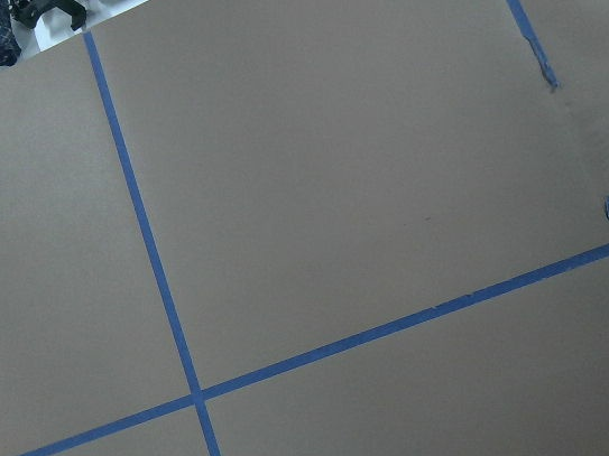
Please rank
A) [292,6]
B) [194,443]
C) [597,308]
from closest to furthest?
[597,308]
[194,443]
[292,6]

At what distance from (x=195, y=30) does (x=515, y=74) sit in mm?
317

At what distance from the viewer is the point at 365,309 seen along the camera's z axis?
468 millimetres

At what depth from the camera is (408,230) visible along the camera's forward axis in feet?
1.537

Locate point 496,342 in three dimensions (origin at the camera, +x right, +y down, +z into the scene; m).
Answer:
(0.164, 0.098, 0.439)

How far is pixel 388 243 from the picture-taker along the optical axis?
0.471m

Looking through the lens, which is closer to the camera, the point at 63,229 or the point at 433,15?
the point at 433,15

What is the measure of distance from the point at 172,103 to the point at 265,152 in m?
0.114

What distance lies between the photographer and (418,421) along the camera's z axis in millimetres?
445

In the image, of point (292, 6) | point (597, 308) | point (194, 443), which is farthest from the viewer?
point (292, 6)

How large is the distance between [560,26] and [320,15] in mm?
221

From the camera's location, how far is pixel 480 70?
1.555ft

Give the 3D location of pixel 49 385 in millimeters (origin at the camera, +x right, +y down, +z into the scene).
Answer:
(-255, 159, 527)

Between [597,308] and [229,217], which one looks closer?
[597,308]

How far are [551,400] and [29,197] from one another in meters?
0.543

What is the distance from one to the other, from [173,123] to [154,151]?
34 mm

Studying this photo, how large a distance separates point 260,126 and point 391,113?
0.127 metres

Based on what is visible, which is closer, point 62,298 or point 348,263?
point 348,263

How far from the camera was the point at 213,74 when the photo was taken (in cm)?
53.4

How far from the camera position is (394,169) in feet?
1.572

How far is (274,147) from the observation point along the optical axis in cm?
50.9

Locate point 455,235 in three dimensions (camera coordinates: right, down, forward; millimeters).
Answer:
(134, 7, 459)

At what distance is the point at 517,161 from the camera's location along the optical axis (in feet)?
1.494
